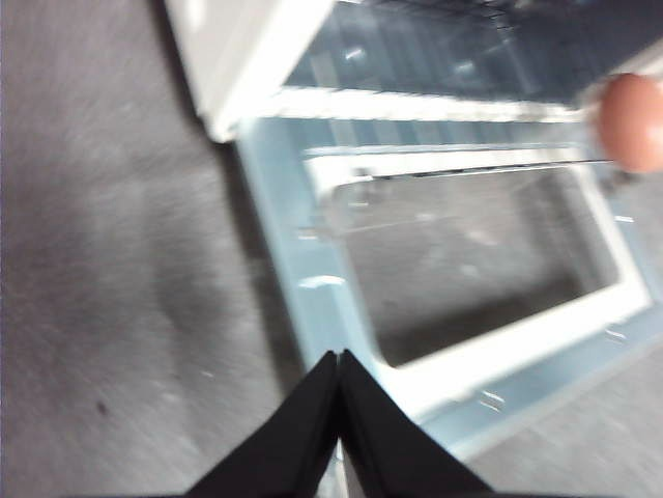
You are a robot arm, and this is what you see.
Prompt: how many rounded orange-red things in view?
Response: There is one, at the right edge.

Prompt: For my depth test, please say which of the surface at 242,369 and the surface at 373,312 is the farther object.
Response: The surface at 373,312.

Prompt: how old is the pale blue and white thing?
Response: can't tell from the photo

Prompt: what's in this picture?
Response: A blurry close view of a pale blue and white object with an open, windowed door over a grey surface, with a rounded orange-red thing at the right and a dark gripper at the bottom.

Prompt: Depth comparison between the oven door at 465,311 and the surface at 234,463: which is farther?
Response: The oven door at 465,311.

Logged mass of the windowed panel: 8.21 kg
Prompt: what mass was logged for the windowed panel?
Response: The logged mass is 8.21 kg.

